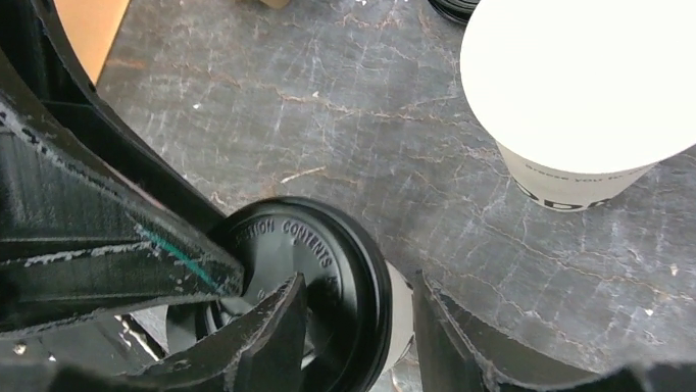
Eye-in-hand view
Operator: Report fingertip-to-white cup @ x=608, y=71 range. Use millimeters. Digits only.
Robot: 107
